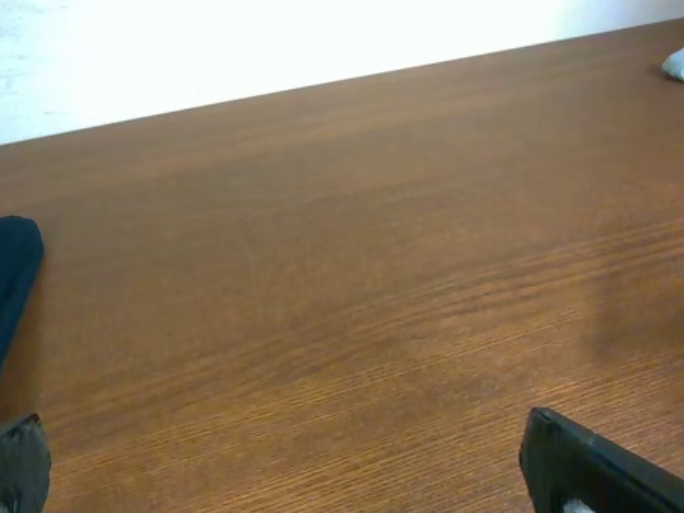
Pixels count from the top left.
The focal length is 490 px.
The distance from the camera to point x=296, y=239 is 387 mm.
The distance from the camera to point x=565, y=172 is 467 mm.
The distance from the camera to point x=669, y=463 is 254 mm.
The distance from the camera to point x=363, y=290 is 344 mm.
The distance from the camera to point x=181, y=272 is 357 mm.
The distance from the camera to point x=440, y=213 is 416 mm.
